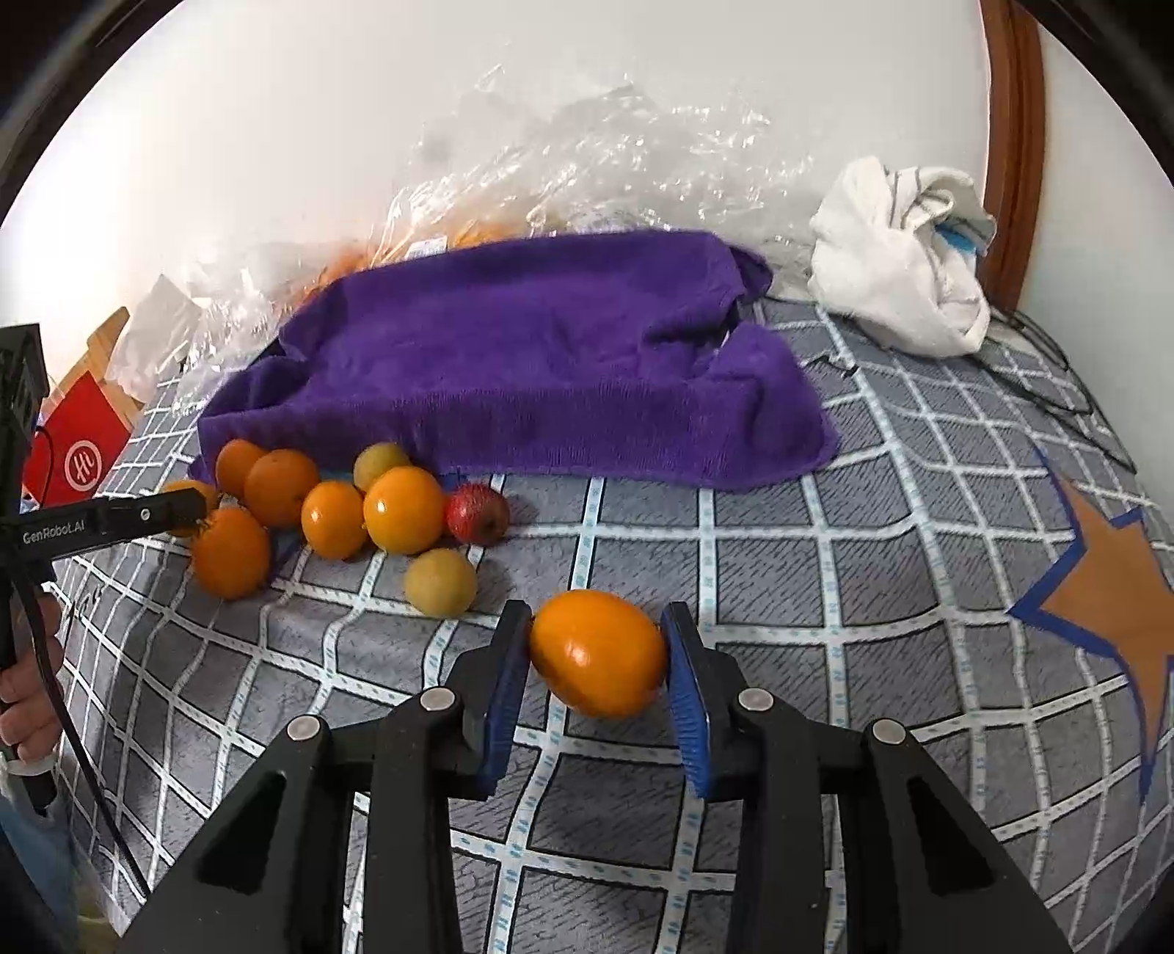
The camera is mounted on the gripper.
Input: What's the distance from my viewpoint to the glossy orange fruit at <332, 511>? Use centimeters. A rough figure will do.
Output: 16cm.
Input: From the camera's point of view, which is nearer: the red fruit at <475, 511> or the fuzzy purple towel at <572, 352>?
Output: The red fruit.
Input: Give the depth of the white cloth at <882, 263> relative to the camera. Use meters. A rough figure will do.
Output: 0.20m.
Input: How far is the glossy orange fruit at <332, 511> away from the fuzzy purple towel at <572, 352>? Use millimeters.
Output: 150mm.
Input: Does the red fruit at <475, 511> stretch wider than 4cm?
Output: No.
